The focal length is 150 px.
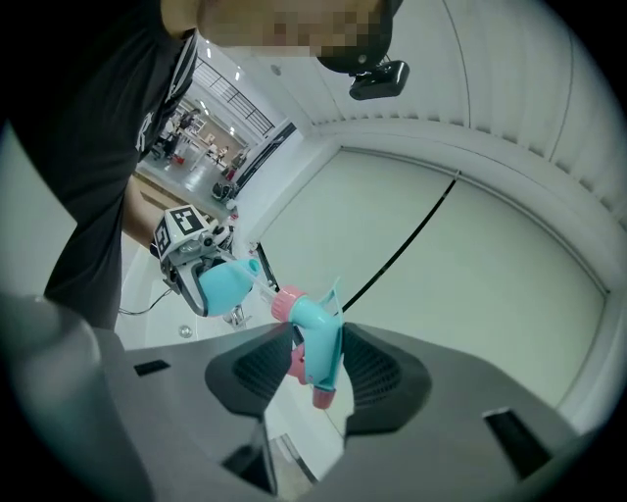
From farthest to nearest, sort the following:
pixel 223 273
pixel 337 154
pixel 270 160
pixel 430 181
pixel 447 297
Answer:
pixel 270 160
pixel 337 154
pixel 430 181
pixel 447 297
pixel 223 273

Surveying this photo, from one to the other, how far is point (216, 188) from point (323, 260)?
3.421 m

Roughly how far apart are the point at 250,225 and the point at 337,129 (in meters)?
2.071

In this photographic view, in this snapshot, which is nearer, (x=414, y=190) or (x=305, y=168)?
(x=414, y=190)

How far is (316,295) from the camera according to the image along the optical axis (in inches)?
53.04

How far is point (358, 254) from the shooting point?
49.49 inches

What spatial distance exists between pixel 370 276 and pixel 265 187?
90.13 inches

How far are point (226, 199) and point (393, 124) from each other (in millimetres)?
3736

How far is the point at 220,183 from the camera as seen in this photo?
3046mm

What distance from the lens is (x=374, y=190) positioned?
137.7 cm

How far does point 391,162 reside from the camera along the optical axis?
1.366 metres

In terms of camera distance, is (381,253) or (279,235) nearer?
(381,253)

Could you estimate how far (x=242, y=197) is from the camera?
295.6 centimetres

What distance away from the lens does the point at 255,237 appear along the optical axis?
2.333 meters

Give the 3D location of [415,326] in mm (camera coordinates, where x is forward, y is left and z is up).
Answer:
(814, -657, -499)

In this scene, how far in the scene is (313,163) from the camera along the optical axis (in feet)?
6.828

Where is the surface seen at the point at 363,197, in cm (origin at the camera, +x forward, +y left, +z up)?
(142.8, -48.0, 56.0)

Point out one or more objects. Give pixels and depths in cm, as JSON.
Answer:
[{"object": "bottle", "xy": [223, 285], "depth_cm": 21.1}]
